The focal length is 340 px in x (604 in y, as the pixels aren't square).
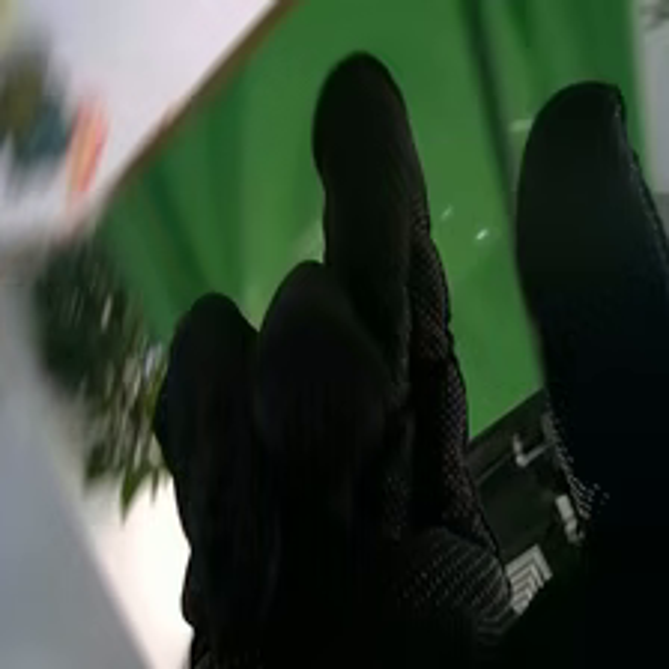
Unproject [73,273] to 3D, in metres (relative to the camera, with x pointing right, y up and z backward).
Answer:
(-2.005, 0.251, -2.533)

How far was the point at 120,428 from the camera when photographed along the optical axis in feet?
8.93

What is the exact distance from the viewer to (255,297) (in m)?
1.45

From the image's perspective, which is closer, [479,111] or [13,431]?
[479,111]

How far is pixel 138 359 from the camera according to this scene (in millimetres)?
2682

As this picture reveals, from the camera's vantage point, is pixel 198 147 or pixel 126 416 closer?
pixel 198 147

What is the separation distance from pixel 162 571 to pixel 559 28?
348.3 centimetres

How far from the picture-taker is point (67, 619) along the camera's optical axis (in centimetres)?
251.2

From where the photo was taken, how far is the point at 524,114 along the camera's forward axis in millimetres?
1261

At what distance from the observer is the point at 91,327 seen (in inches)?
102.04

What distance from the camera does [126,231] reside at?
1362 mm

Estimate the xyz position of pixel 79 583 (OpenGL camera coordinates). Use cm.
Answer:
(-193.4, -105.9, -249.9)

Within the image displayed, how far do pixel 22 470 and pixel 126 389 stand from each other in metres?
0.68

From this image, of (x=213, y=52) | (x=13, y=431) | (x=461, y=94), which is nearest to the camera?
(x=213, y=52)

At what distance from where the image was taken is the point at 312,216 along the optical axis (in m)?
1.33

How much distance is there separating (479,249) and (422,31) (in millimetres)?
521

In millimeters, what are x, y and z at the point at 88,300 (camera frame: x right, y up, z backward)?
(-1916, 138, -2567)

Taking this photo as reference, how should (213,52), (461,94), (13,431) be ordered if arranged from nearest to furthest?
1. (213,52)
2. (461,94)
3. (13,431)

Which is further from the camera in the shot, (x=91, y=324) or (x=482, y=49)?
(x=91, y=324)

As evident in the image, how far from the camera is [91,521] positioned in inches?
100.45

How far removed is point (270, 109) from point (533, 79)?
0.97 metres

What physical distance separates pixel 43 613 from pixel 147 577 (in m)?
0.67

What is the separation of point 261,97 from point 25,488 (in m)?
2.47
